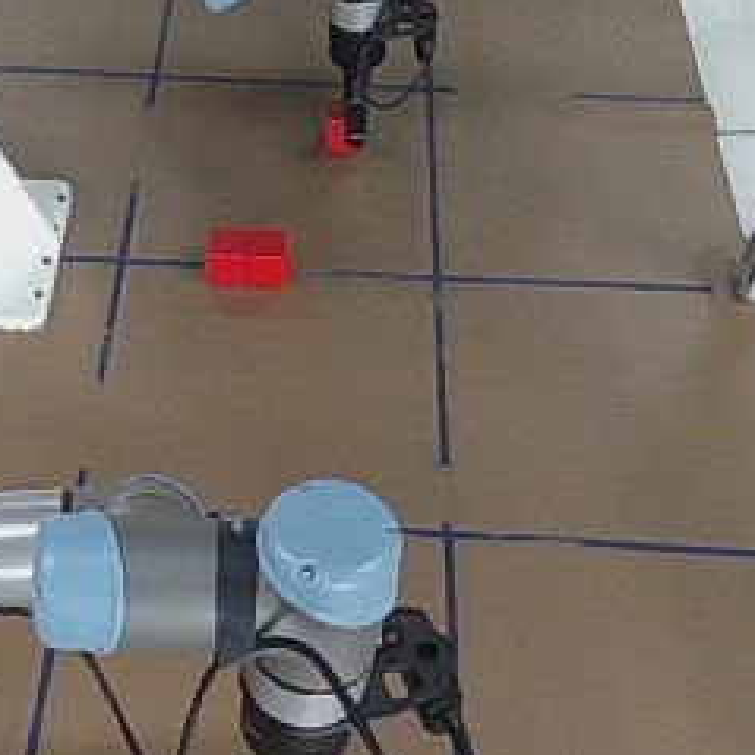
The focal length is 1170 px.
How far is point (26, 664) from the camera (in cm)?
114.9
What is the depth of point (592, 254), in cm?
149.7
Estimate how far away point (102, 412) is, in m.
1.339
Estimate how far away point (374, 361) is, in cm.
138.3
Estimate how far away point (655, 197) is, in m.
1.562
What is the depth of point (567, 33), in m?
1.785
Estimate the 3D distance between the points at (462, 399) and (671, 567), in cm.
30.1
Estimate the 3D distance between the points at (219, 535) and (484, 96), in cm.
131.5
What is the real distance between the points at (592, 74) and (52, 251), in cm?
86.5
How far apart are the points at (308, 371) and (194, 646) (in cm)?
80.4
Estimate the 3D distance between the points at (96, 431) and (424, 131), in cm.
69.8
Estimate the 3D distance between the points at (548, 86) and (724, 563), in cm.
84.9
